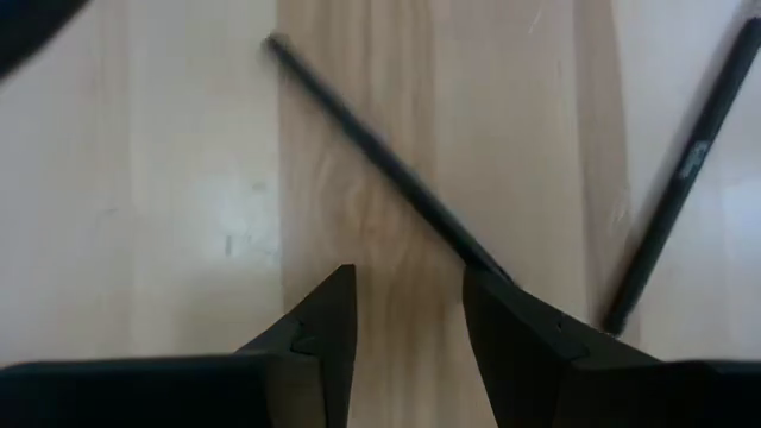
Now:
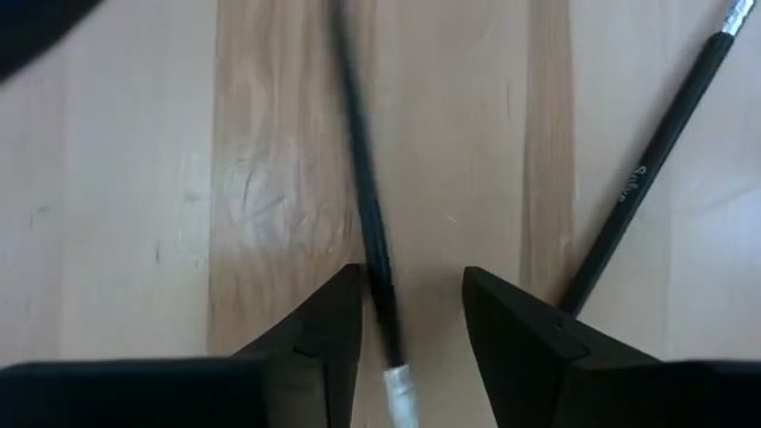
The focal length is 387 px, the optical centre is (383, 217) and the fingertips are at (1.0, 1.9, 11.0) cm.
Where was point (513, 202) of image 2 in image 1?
[572, 183]
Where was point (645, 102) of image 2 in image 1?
[690, 88]
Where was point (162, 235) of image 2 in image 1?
[232, 229]
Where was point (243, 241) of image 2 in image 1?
[313, 228]
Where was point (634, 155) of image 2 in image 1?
[683, 137]
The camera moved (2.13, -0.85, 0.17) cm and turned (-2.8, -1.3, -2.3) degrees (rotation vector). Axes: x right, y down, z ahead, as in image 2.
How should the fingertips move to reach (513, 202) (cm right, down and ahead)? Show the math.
Match in image 1: (572, 183)
Lens distortion: small
With the camera's turn undone = (572, 183) rotated by (2.8, 1.3, 2.3) degrees = (586, 171)
Parallax in x = 586 − 513 = 73 px
Pixels from centre = 586 − 383 = 203 px
Depth = (focal length × move right − pixels from centre × move ahead) / parallax = (387 × 2.13 − 203 × 0.17) / 73 = (824.31 − 34.51) / 73 = 789.8 / 73 = 10.8 cm
Right of the camera = (x − centre x) × depth / focal length = (513 − 383) × 10.8 / 387 = 3.6 cm
Down from the camera = (y − centre y) × depth / focal length = (202 − 217) × 10.8 / 387 = -0.4 cm
Offset = (right, down, depth) − fingertips = (3.6, -0.4, 10.8) − (1.0, 1.9, 11.0) = (2.6, -2.3, -0.2) cm
Would the fingertips close on that exact spot? no
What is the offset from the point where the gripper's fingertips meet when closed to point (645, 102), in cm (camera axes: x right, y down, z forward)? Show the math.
Match in image 1: (690, 88)
Lens distortion: small
With the camera's turn undone = (690, 88) rotated by (2.8, 1.3, 2.3) degrees = (716, 77)
Parallax in x = 716 − 645 = 71 px
Pixels from centre = 716 − 383 = 333 px
Depth = (focal length × move right − pixels from centre × move ahead) / parallax = (387 × 2.13 − 333 × 0.17) / 71 = (824.31 − 56.61) / 71 = 767.7 / 71 = 10.8 cm
Right of the camera = (x − centre x) × depth / focal length = (645 − 383) × 10.8 / 387 = 7.3 cm
Down from the camera = (y − centre y) × depth / focal length = (102 − 217) × 10.8 / 387 = -3.2 cm
Offset = (right, down, depth) − fingertips = (7.3, -3.2, 10.8) − (1.0, 1.9, 11.0) = (6.3, -5.1, -0.2) cm
Would the fingertips close on that exact spot? no
